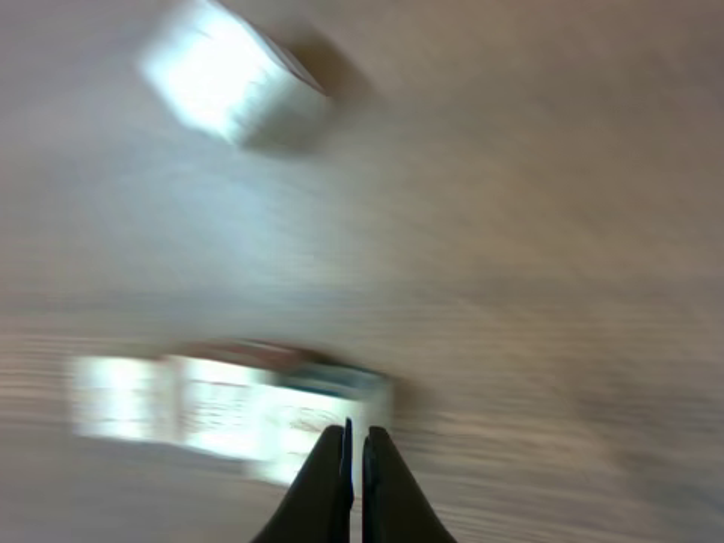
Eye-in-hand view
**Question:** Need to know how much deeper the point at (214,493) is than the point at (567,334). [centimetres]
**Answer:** 5

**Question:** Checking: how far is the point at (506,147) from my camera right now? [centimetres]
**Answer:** 15

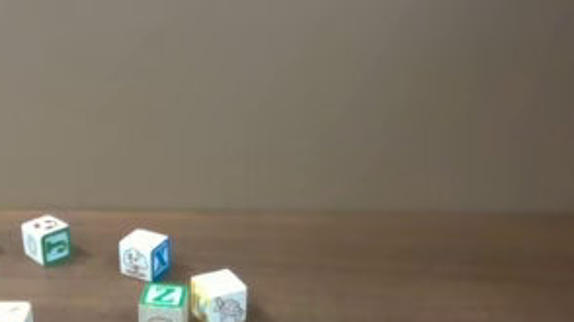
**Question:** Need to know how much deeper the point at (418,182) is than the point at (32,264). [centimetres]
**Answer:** 15

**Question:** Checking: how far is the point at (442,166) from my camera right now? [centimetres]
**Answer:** 65

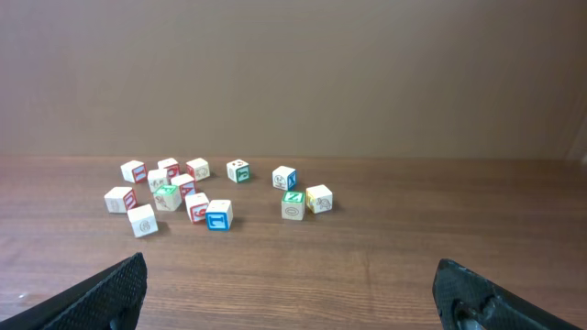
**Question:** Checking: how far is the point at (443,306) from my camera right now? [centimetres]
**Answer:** 9

